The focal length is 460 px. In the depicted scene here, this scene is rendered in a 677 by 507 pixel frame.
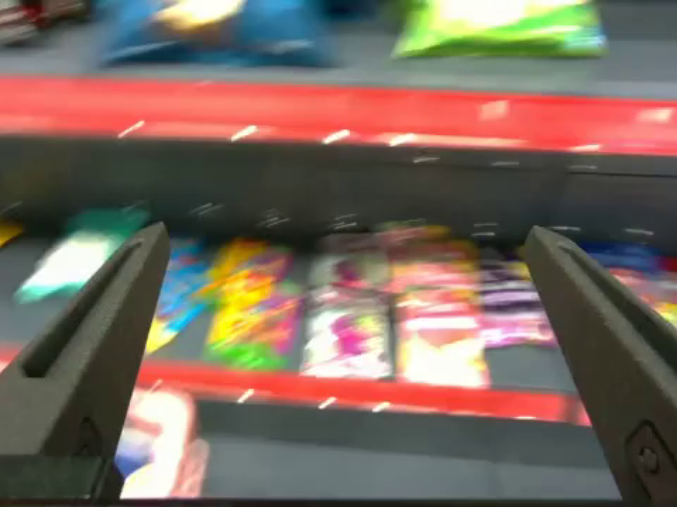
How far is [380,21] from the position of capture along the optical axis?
438 millimetres

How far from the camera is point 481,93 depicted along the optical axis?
0.352 m

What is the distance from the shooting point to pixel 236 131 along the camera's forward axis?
14.55 inches

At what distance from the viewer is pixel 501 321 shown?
27.05 inches

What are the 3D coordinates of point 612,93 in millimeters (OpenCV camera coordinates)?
(205, -119, 351)

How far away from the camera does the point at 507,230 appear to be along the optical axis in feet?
2.787

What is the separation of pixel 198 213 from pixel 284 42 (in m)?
0.519

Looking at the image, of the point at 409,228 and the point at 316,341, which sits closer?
the point at 316,341

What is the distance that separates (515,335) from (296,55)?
0.508m

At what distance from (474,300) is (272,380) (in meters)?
0.327

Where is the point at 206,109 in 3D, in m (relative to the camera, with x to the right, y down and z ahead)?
(-0.105, -0.115, 0.363)

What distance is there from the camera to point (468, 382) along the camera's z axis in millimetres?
623

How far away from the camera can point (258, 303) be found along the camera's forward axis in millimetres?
697

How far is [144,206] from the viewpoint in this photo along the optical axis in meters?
0.815

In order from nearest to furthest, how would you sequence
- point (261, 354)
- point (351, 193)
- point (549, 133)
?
1. point (549, 133)
2. point (261, 354)
3. point (351, 193)

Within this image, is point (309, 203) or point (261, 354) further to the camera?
point (309, 203)

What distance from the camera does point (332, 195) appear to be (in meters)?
0.800

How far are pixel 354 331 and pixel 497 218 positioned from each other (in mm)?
355

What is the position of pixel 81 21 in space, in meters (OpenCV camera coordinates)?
(-0.258, -0.233, 0.450)

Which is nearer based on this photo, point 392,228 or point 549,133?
point 549,133

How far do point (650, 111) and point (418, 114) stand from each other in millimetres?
171

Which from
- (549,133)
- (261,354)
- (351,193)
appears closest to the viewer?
(549,133)

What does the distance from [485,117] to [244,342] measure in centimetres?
44.6
